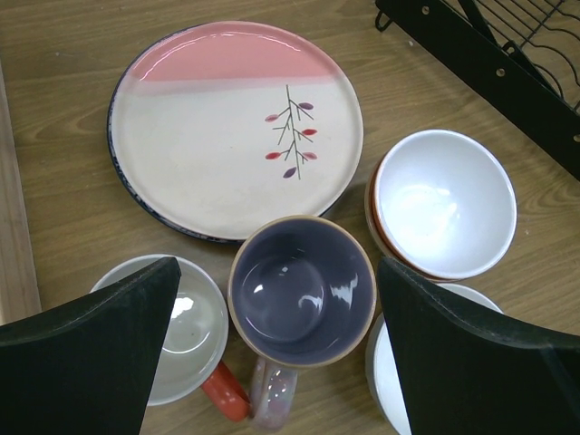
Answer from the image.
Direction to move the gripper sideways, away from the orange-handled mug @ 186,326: right.
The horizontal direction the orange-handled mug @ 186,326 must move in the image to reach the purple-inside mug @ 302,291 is right.
